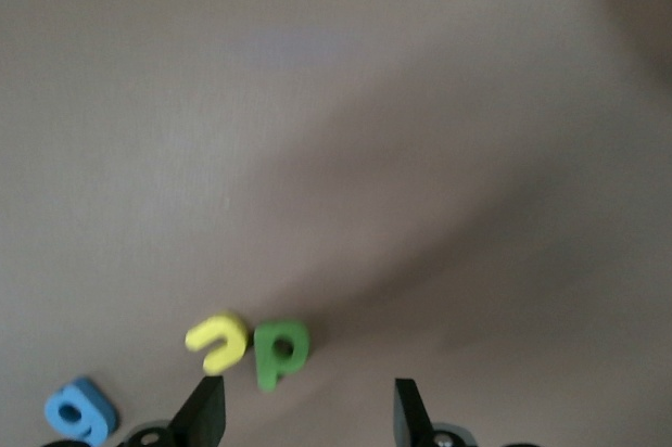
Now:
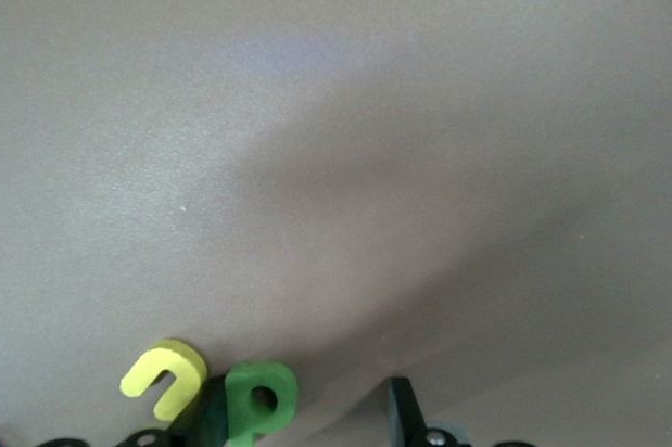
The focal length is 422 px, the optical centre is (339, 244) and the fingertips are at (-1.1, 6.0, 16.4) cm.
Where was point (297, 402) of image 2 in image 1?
[309, 349]
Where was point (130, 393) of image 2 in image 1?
[192, 348]
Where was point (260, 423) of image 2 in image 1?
[280, 366]
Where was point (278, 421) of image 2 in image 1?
[295, 364]
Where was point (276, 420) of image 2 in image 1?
[293, 363]
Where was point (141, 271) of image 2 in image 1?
[196, 252]
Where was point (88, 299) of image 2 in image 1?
[157, 277]
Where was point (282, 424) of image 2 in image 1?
[298, 366]
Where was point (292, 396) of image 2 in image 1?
[305, 345]
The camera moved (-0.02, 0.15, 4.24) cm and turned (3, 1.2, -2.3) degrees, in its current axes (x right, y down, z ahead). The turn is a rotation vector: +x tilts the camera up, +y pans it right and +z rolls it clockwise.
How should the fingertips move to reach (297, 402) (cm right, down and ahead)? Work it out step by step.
In image 1: (309, 349)
Lens distortion: small
Without the rotation = (309, 349) rotated by (-3, -1.2, 2.3) degrees = (295, 372)
Parallax in y = 372 - 402 = -30 px
Pixels from centre = 372 - 244 = 128 px
Depth = (focal length · move down - pixels from centre · move ahead) / parallax = (422 · 0.15 - 128 · 4.24) / (-30) = (63.3 - 542.72) / (-30) = -479.42 / (-30) = 16.0 cm
Right of the camera = (x - centre x) · depth / focal length = (297 - 339) · 16.0 / 422 = -1.6 cm
Down from the camera = (y - centre y) · depth / focal length = (402 - 244) · 16.0 / 422 = 6.0 cm
From the fingertips = (right, down, depth) - fingertips = (-1.6, 6.0, 16.0) - (-1.1, 6.0, 16.4) = (-0.5, 0.0, -0.4) cm
Between the fingers? yes
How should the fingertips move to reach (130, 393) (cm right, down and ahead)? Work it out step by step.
In image 1: (192, 348)
Lens distortion: small
Without the rotation = (192, 348) rotated by (-3, -1.2, 2.3) degrees = (175, 366)
Parallax in x = 175 - 130 = 45 px
Pixels from centre = 175 - 339 = -164 px
Depth = (focal length · move right - pixels from centre · move ahead) / parallax = (422 · (-0.02) - (-164) · 4.24) / 45 = (-8.44 - (-695.36)) / 45 = 686.92 / 45 = 15.3 cm
Right of the camera ≈ -7.7 cm
Down from the camera ≈ 5.5 cm
From the fingertips = (right, down, depth) - fingertips = (-7.7, 5.5, 15.3) - (-1.1, 6.0, 16.4) = (-6.6, -0.5, -1.1) cm
Between the fingers? no
